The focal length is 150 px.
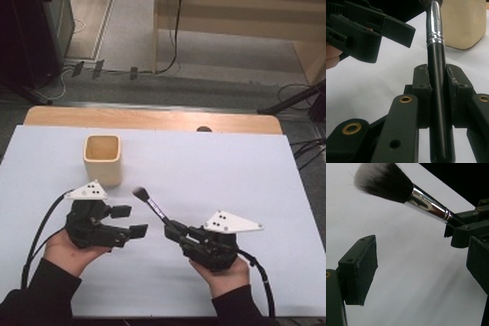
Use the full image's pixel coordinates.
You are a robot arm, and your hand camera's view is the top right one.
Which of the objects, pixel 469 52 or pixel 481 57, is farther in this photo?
pixel 469 52

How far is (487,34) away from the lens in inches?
12.42

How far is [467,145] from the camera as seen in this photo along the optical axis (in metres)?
0.17

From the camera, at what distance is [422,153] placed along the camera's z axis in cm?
18.5

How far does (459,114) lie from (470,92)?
0.52 inches

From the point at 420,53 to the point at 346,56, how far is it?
0.27 metres

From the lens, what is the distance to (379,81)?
1.100 ft

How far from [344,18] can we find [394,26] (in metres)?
0.07

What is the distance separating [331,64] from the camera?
0.704ft

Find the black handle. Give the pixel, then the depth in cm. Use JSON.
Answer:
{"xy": [439, 111], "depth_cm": 8.3}

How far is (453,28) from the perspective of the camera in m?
0.28

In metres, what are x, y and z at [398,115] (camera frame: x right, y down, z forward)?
(-0.003, 0.014, 0.063)

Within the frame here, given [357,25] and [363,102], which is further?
[363,102]

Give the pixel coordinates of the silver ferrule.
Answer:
[433, 25]

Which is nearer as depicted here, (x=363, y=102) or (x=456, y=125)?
(x=456, y=125)

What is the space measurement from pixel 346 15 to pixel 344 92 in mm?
221

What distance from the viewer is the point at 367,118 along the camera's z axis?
0.27m

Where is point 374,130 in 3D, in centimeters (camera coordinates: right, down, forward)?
(-1.5, 2.2, 6.9)

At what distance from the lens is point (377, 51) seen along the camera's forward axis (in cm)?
11.3
